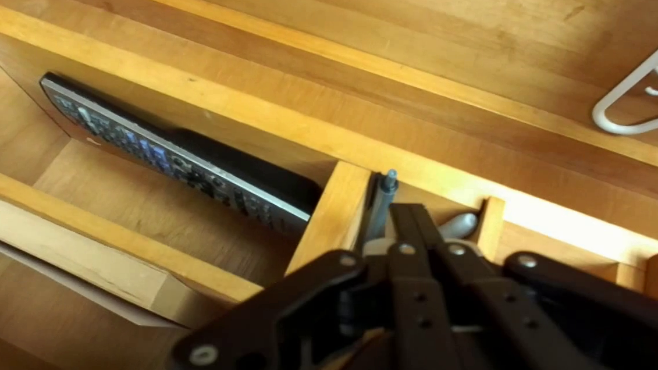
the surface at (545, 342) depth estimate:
3.2 in
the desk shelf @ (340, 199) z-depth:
8.2 in
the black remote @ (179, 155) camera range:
9.8 in
